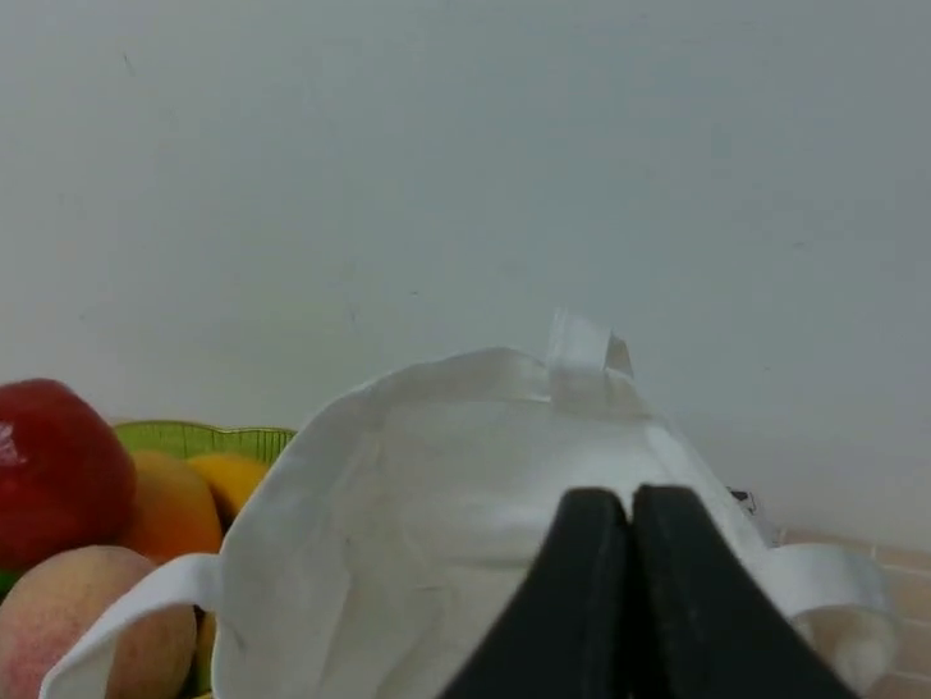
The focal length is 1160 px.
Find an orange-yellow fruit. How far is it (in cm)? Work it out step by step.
Location: (173, 528)
Endpoints: (135, 503), (218, 518)
Span in pixels = √((218 − 135)² + (518 − 503)²) = 84 px
Physical span ≈ 3.6 cm
Distance from the camera = focal length × physical span ÷ span in pixels = 1160 × 3.6 ÷ 84 = 49.7 cm
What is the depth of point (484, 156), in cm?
58.1
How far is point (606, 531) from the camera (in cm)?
10.6
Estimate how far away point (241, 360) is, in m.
0.670
